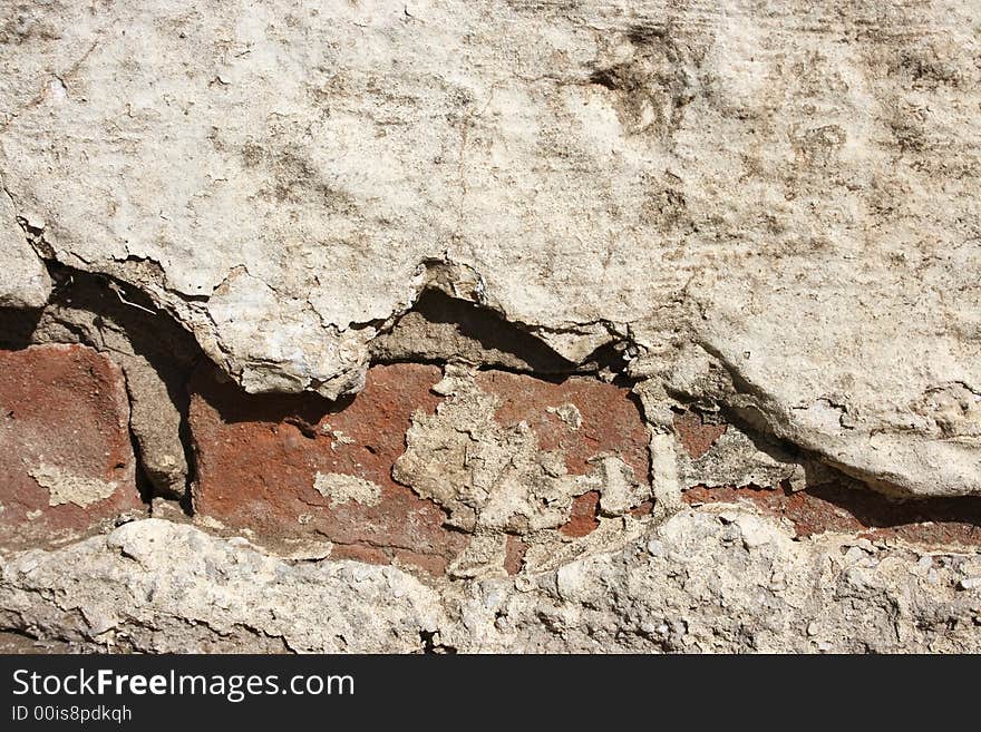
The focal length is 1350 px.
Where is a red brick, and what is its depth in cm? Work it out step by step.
Location: (374, 438)
Opposite edges: (200, 471), (644, 435)
Apparent span = sqrt((644 - 200)^2 + (471 - 435)^2) = 445 px
Real span ≈ 22.5 cm
Depth = focal length * real span / apparent span = 1350 * 22.5 / 445 = 68.3 cm
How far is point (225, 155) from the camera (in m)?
0.628
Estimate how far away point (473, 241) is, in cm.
63.5
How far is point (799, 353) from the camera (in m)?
0.640
